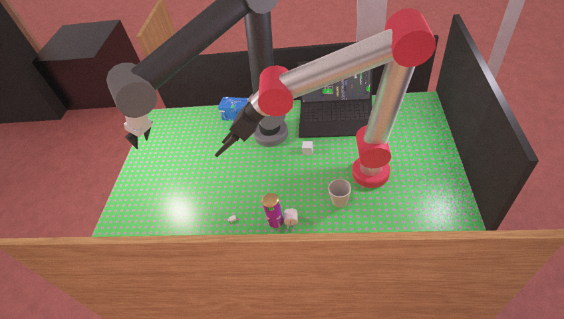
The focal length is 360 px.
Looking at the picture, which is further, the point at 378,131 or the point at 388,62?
the point at 378,131

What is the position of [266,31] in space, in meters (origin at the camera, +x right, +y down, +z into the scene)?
(-0.049, -0.401, 1.137)

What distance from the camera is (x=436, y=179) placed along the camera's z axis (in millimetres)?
1247

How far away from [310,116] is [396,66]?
62.0 centimetres

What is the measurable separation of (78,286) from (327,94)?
44.85 inches

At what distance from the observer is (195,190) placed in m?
1.352

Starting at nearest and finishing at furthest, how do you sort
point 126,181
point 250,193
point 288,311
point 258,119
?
point 258,119 < point 288,311 < point 250,193 < point 126,181

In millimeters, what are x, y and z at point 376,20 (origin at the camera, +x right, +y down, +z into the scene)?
(669, -979, 2564)

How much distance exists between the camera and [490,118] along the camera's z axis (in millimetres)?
1041

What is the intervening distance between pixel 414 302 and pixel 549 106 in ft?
6.510

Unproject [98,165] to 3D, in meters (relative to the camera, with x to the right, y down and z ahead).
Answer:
(-1.266, 0.039, 2.501)

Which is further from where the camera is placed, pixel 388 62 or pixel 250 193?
pixel 250 193

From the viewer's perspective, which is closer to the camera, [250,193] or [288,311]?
[288,311]

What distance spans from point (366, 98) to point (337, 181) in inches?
19.56

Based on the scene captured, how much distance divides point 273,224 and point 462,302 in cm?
59.6

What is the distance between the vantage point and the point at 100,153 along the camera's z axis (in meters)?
2.574

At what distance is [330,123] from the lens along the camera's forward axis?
1.481 meters

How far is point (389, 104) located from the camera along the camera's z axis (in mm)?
1013

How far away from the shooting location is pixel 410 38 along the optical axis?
0.843m

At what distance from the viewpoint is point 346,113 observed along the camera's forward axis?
1.504 meters

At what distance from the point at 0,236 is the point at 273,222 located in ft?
6.485

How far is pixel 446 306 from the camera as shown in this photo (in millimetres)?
1066

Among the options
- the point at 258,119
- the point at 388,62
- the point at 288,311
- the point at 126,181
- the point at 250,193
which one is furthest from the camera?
the point at 126,181
